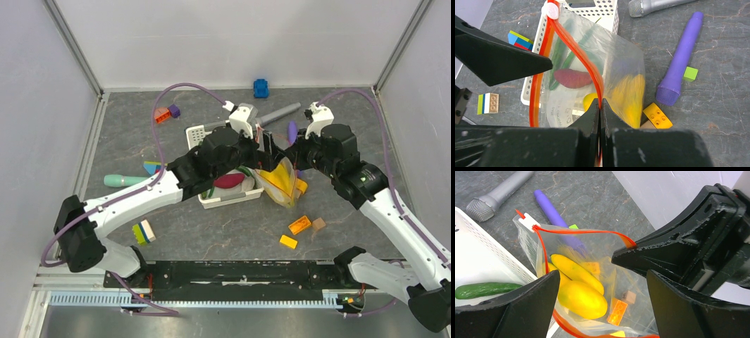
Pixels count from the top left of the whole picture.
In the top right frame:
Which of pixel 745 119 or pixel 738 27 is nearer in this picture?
pixel 745 119

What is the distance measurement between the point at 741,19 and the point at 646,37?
0.213 m

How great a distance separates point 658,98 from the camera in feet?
1.090

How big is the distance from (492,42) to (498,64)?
2.4 centimetres

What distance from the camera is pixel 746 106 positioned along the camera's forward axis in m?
0.312

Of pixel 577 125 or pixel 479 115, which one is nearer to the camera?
pixel 577 125

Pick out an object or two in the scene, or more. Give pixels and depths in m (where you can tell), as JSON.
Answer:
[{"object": "long purple cylinder", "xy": [681, 65], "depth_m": 0.330}, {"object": "tabletop", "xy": [719, 104], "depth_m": 0.326}, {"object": "purple-red sweet potato", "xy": [573, 78]}, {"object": "zip-top bag", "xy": [619, 55]}]

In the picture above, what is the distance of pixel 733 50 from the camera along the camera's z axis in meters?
0.339

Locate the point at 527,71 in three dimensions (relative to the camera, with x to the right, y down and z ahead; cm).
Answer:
(-8.2, -1.4, 16.6)

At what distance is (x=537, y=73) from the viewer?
0.170 metres

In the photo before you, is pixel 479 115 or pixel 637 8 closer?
pixel 637 8

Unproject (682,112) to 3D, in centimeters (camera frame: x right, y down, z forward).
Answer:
(18.5, 6.6, 34.3)

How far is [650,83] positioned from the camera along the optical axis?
37.5cm

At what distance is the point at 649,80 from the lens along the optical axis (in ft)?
1.236

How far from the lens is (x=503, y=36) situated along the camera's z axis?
553 mm

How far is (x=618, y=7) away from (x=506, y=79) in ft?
1.261

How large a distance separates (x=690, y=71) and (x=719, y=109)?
0.103m

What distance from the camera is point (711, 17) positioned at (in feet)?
1.198
